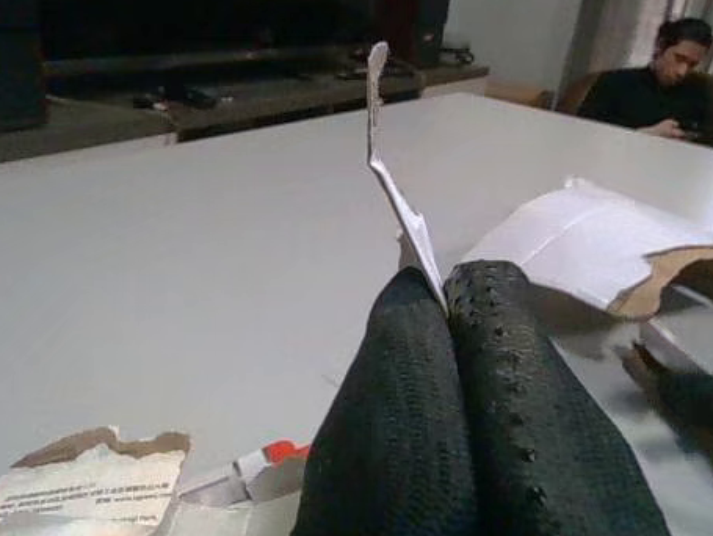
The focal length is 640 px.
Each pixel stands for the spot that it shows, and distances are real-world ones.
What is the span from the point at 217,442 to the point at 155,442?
63mm

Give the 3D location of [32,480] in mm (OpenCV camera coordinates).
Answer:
(-115, 75, 230)

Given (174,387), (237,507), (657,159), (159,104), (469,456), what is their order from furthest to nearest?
(159,104), (657,159), (174,387), (237,507), (469,456)

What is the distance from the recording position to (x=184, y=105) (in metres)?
1.20

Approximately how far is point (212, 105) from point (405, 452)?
4.076ft

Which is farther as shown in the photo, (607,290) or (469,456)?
(607,290)

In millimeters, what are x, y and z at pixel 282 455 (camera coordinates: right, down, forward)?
(-32, 81, 280)

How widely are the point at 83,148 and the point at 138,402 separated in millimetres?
805

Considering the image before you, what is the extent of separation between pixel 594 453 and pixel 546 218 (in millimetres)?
429

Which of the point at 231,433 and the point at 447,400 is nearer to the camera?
the point at 447,400

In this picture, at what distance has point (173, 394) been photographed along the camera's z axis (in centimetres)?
33.7

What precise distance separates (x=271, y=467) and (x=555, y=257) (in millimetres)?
243

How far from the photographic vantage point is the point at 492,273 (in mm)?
94

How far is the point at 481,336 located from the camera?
76mm

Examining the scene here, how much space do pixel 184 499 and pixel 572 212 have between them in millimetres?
342

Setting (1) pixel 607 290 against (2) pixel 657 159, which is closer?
(1) pixel 607 290

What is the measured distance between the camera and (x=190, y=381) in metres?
0.35

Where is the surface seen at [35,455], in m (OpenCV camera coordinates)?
(-0.121, 0.070, 0.245)

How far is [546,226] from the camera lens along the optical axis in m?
0.46

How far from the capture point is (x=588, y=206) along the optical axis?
48.0cm

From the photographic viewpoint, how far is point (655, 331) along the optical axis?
0.39 meters

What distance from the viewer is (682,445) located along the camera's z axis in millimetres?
330

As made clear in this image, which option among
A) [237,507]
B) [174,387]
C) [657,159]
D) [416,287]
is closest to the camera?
[416,287]
